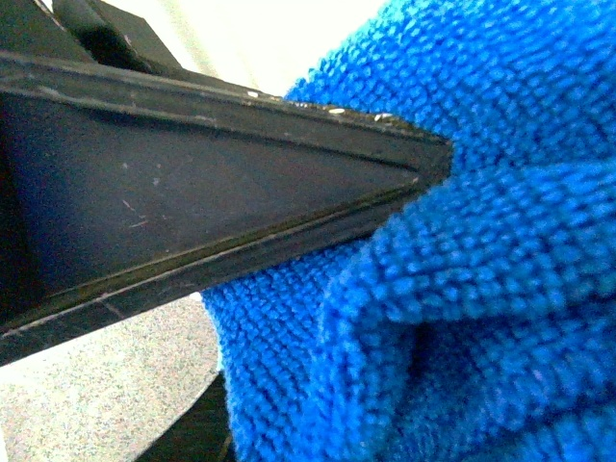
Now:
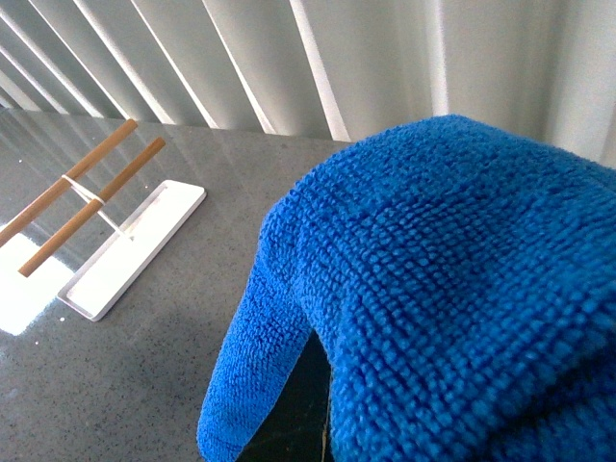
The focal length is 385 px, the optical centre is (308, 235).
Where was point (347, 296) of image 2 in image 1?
moved
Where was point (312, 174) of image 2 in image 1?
moved
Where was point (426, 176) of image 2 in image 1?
moved
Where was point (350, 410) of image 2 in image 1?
moved
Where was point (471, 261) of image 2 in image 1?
moved
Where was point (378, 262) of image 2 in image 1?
moved
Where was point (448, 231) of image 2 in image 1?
moved
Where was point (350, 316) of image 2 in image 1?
moved
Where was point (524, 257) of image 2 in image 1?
moved
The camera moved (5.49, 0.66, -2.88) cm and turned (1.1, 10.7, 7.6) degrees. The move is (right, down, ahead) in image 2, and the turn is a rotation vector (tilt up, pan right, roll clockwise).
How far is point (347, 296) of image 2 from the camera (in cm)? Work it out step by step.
Same point in image 1: it moved, so can't triangulate
Depth: about 6.5 cm
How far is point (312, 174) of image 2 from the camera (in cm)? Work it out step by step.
Same point in image 1: it moved, so can't triangulate
Depth: about 8.0 cm
